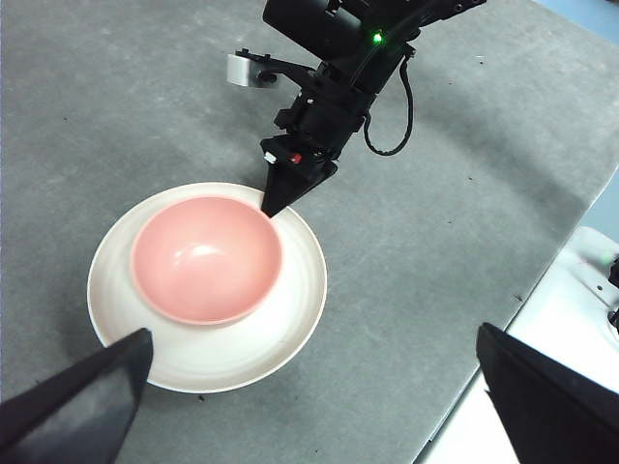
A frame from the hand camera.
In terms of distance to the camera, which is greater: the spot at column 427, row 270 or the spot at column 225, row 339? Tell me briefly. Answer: The spot at column 427, row 270 is further.
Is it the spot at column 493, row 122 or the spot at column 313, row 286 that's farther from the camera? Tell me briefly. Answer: The spot at column 493, row 122, it's more distant.
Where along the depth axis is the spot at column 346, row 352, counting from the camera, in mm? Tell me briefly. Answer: The camera is 392mm from the spot at column 346, row 352.
